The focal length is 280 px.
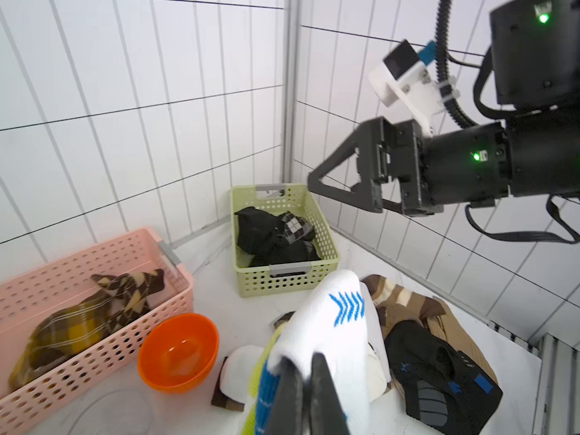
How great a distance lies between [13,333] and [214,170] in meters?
0.46

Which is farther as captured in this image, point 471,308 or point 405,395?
point 471,308

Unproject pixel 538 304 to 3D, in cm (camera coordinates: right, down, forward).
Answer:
(47.0, 15.4, 51.5)

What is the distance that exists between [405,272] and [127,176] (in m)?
0.66

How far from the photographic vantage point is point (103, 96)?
1.566 feet

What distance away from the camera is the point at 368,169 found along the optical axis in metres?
0.21

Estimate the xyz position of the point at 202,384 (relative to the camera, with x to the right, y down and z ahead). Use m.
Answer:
(-0.130, 0.234, 0.428)

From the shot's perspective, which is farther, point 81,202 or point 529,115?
point 81,202

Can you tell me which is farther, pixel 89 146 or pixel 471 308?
pixel 471 308

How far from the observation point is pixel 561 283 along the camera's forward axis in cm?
48.0

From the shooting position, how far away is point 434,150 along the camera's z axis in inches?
8.48

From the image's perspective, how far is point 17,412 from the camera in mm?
366

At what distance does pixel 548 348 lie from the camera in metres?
0.50

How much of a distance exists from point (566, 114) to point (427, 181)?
89 mm

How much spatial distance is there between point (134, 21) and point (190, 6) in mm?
109

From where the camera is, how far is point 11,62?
384 millimetres

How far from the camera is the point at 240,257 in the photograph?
61.8 centimetres

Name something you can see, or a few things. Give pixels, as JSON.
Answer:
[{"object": "white sock", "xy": [335, 324]}]
